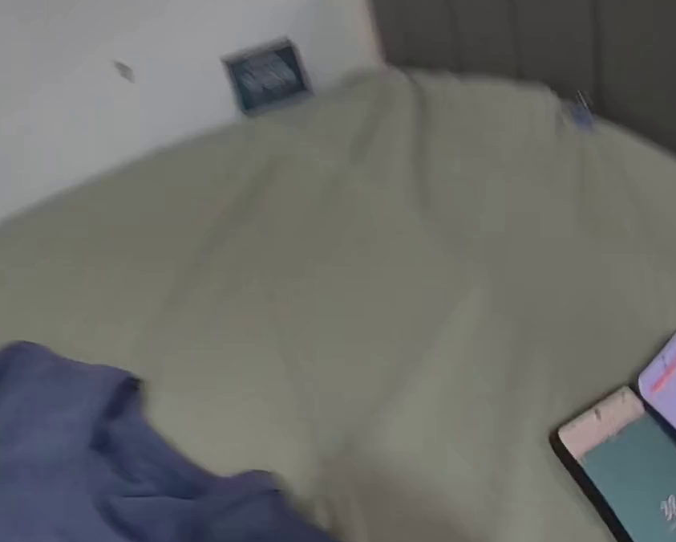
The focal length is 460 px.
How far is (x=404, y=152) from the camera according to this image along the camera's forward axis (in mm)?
587

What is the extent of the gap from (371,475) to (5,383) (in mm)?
337

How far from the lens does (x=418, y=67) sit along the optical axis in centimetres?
88.5

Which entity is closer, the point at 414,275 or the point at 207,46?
the point at 414,275

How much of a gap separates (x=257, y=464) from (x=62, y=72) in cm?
96.9

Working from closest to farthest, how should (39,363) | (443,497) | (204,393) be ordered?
(443,497)
(204,393)
(39,363)

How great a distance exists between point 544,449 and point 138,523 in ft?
0.83

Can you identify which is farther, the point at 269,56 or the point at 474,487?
the point at 269,56

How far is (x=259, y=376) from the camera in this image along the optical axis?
330mm

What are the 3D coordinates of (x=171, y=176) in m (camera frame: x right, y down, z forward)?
(-0.274, -0.167, 0.730)

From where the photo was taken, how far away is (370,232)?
1.499 feet

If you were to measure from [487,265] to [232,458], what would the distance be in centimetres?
26.2

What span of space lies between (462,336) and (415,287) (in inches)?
2.58

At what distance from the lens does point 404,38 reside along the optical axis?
890mm

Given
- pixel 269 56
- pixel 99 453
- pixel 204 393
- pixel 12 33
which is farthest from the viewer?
pixel 269 56

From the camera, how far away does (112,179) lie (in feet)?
2.68

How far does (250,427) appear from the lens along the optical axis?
294mm

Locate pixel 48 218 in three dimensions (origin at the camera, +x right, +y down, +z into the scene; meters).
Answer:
(-0.528, -0.115, 0.728)

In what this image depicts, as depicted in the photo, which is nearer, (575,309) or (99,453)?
(99,453)

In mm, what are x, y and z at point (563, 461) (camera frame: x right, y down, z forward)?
(144, 106, 246)

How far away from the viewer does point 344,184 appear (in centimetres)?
54.7

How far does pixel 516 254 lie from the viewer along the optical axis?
0.40m

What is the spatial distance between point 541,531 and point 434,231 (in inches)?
11.25
